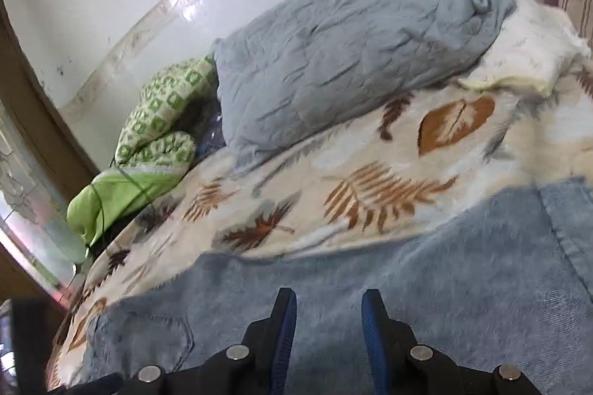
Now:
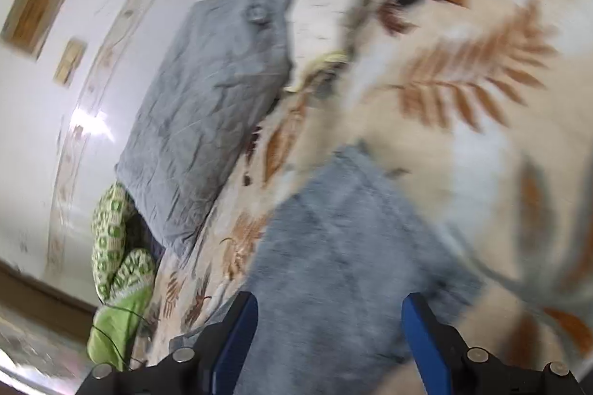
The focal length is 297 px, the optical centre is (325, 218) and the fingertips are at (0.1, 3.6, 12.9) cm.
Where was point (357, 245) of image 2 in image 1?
out of view
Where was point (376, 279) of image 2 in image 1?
out of view
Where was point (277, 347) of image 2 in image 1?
[503, 343]
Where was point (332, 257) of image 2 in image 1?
[573, 273]
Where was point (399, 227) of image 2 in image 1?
out of view
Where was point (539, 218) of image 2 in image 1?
out of view
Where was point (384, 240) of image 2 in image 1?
out of view
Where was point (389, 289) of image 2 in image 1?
out of view
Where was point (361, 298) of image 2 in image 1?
out of view
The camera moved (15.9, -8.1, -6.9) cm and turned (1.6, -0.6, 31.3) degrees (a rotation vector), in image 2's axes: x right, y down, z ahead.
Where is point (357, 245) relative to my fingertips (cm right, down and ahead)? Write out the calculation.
In image 1: out of view, so can't triangulate
Estimated depth ≈ 20.2 cm
Right of the camera = (x - centre x) × depth / focal length = (357 - 325) × 20.2 / 297 = 2.2 cm
Down from the camera = (y - centre y) × depth / focal length = (245 - 218) × 20.2 / 297 = 1.8 cm
From the fingertips = (right, down, depth) - fingertips = (2.2, 1.8, 20.2) - (0.1, 3.6, 12.9) = (2.1, -1.8, 7.3) cm
Between the fingers? no
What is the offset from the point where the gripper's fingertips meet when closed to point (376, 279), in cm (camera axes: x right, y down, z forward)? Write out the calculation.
In image 1: out of view, so can't triangulate
Estimated depth ≈ 17.8 cm
Right of the camera = (x - centre x) × depth / focal length = (376 - 325) × 17.8 / 297 = 3.1 cm
Down from the camera = (y - centre y) × depth / focal length = (279 - 218) × 17.8 / 297 = 3.7 cm
From the fingertips = (right, down, depth) - fingertips = (3.1, 3.7, 17.8) - (0.1, 3.6, 12.9) = (3.0, 0.1, 4.9) cm
Between the fingers? no
